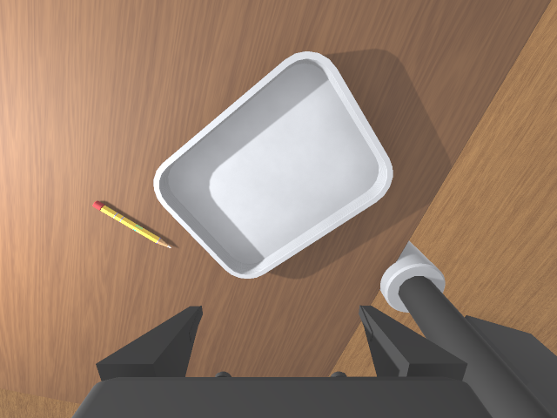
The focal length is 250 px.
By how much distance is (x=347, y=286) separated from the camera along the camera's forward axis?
400 millimetres

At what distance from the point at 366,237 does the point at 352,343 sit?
1.290 metres

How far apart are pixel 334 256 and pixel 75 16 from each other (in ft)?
1.387

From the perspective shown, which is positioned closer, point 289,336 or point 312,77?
point 312,77

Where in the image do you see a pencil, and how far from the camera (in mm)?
[129,223], 348 mm

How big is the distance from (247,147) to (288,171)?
0.198 ft

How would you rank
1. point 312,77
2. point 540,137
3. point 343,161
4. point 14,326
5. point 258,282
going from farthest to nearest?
point 540,137 → point 14,326 → point 258,282 → point 343,161 → point 312,77

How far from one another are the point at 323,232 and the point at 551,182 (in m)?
1.349

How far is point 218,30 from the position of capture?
0.276m

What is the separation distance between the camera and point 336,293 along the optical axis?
40.5 centimetres

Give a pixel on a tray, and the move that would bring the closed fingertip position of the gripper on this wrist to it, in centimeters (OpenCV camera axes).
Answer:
(276, 168), offset (-0.4, -10.3, 20.1)

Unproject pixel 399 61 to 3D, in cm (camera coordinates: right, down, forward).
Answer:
(13.7, -16.8, 28.8)

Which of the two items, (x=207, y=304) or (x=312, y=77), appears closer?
(x=312, y=77)

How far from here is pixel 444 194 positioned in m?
1.101

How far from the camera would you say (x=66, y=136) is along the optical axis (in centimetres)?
31.4

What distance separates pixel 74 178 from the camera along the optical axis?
1.094 feet

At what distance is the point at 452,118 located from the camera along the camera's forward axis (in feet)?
1.021

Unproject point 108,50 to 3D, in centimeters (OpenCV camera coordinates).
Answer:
(-18.9, -17.6, 28.1)

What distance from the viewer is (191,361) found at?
0.456 metres
